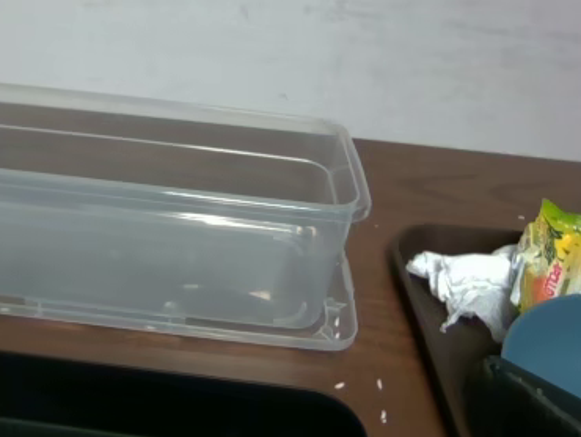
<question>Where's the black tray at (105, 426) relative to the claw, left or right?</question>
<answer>left</answer>
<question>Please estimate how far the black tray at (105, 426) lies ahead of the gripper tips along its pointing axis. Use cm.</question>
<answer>11.4</answer>
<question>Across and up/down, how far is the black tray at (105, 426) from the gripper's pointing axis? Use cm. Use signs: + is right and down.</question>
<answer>-6.1, 14.4</answer>
